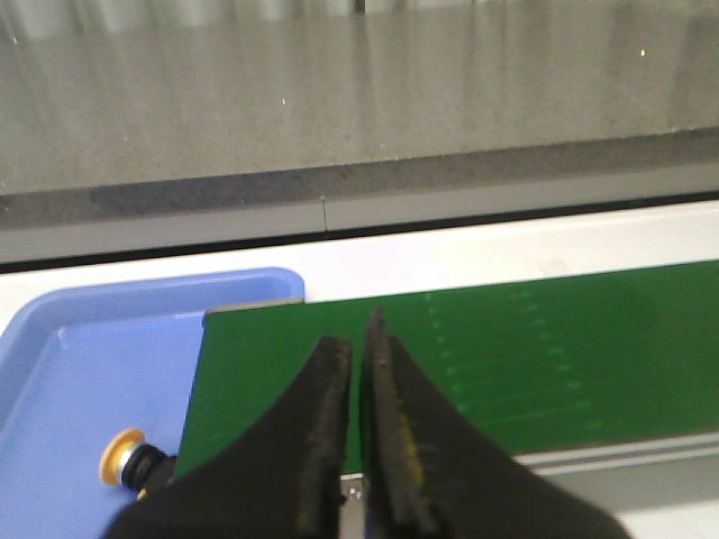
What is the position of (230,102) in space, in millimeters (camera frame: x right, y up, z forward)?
(-172, 188, 732)

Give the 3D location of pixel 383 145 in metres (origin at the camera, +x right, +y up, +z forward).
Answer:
(0.025, 0.108, 0.598)

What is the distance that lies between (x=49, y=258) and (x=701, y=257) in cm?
68.5

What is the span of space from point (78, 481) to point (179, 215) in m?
0.283

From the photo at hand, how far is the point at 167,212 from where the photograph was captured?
589 millimetres

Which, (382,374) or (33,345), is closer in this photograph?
(382,374)

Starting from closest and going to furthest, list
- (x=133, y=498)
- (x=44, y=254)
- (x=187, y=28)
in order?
(x=133, y=498) → (x=44, y=254) → (x=187, y=28)

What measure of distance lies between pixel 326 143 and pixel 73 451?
377 millimetres

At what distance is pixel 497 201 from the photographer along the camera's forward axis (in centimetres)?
61.8

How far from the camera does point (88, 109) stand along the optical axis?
74.1 centimetres

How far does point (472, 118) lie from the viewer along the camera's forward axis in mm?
643

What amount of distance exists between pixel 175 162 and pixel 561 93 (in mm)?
467

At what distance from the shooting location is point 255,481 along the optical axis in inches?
2.55

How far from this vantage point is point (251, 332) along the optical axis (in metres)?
0.410

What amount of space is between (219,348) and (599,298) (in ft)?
0.933

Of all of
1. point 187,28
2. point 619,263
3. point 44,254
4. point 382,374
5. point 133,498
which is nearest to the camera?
point 382,374

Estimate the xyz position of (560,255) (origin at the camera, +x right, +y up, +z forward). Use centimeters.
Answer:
(20.7, -1.1, 57.4)

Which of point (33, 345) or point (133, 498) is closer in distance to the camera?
point (133, 498)

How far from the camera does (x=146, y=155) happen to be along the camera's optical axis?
611mm

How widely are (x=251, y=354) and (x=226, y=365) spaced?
0.018 meters

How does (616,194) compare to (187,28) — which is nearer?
(616,194)

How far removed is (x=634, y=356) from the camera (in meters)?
0.368

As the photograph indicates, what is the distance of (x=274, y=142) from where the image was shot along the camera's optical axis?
62.3 centimetres
